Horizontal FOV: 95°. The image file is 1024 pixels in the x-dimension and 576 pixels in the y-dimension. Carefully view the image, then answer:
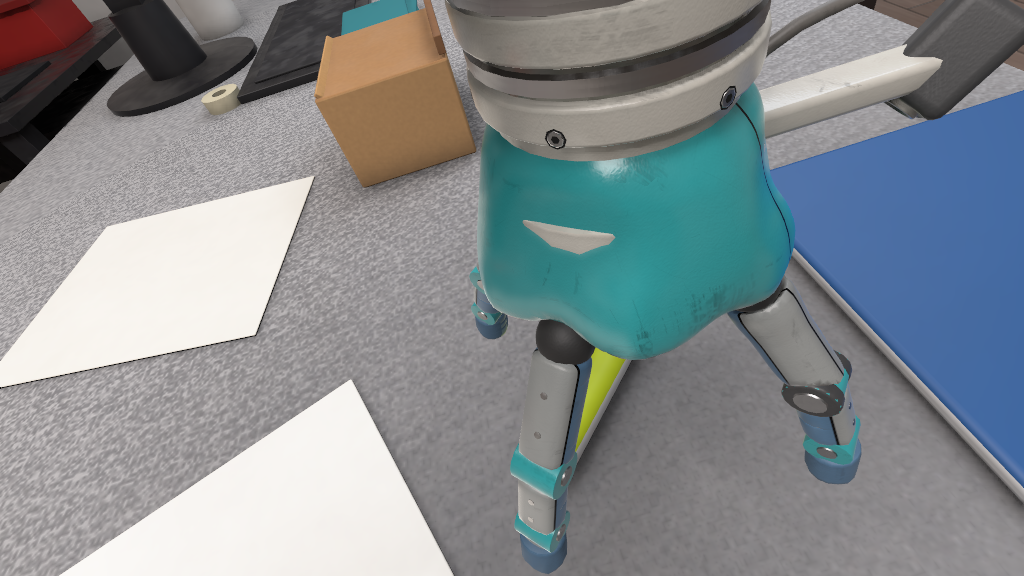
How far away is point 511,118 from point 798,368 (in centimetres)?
10.2

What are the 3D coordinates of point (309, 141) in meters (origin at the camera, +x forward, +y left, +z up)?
(0.665, 0.286, 0.207)

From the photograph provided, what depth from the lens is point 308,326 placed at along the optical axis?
419 mm

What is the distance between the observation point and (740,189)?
0.299ft

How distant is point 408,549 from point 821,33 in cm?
67.5

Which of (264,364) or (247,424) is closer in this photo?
(247,424)

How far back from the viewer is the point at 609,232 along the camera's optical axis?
0.309 feet

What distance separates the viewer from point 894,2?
199.7cm

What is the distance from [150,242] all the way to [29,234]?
26.7 centimetres

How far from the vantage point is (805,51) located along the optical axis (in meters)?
0.532

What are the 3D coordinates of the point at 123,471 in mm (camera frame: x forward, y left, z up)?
(359, 297, -140)

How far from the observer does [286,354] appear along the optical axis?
40.2 cm

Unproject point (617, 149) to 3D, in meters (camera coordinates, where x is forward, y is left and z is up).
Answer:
(0.086, -0.019, 0.025)

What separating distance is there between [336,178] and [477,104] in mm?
536

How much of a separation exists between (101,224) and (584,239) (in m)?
0.794

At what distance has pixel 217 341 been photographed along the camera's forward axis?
428mm

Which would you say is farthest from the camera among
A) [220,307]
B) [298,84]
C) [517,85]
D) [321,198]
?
[298,84]

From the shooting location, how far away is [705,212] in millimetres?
90

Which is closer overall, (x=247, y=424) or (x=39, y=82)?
(x=247, y=424)

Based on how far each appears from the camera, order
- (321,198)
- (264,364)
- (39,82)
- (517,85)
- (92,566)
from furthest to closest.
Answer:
(39,82) > (321,198) > (264,364) > (92,566) > (517,85)

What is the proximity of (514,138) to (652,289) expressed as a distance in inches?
1.63

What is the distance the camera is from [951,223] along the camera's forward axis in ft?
1.060

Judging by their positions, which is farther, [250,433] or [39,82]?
[39,82]
